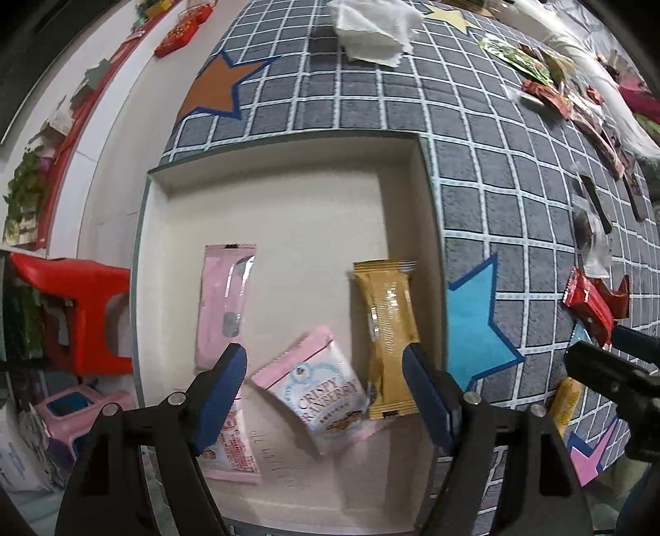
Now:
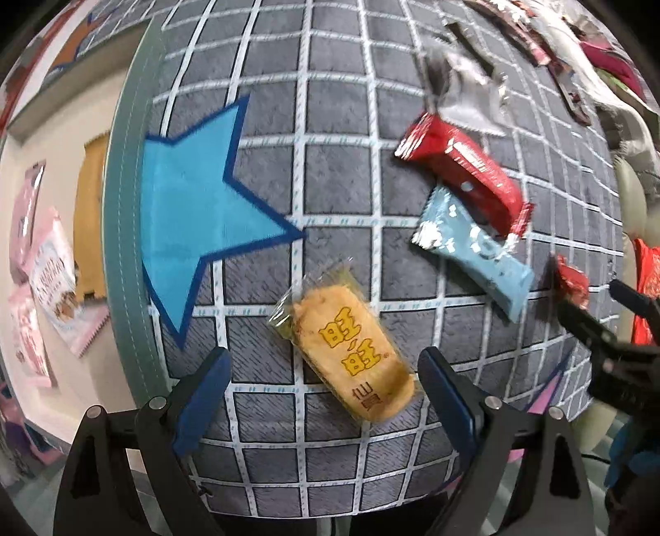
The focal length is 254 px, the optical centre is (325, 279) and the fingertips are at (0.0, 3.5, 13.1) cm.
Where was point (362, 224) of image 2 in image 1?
[548, 350]
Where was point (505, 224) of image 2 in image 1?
[604, 339]
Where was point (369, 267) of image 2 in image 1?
[547, 374]
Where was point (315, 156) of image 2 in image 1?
[533, 309]
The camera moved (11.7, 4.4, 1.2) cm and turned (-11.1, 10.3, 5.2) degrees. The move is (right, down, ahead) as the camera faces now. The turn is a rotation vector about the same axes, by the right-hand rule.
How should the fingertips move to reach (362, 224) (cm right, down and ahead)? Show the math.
Same point in image 1: (548, 350)
Lens distortion: too large to triangulate
Estimated depth ~ 15.7 cm
Right of the camera ~ 2.4 cm
Down from the camera ~ -3.5 cm
Offset = (right, down, depth) - fingertips = (2.4, -3.5, 15.7) - (0.0, 3.5, 13.1) = (2.4, -7.0, 2.6) cm
Between the fingers? no
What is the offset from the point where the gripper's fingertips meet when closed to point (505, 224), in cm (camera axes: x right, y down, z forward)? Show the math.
Same point in image 1: (604, 339)
Lens distortion: too large to triangulate
Estimated depth ~ 15.5 cm
Right of the camera ~ 13.8 cm
Down from the camera ~ -4.2 cm
Offset = (right, down, depth) - fingertips = (13.8, -4.2, 15.5) - (0.0, 3.5, 13.1) = (13.8, -7.7, 2.4) cm
Between the fingers? no
